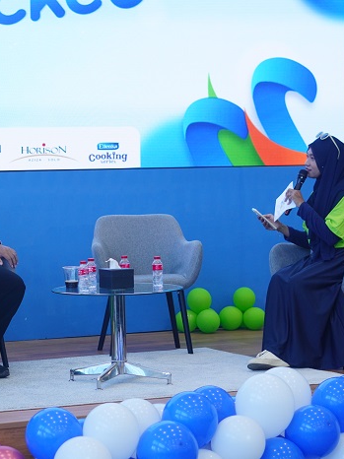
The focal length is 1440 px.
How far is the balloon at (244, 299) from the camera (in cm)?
958.0
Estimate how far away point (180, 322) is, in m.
9.428
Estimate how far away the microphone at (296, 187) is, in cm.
785.0
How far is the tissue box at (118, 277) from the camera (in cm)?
715.6
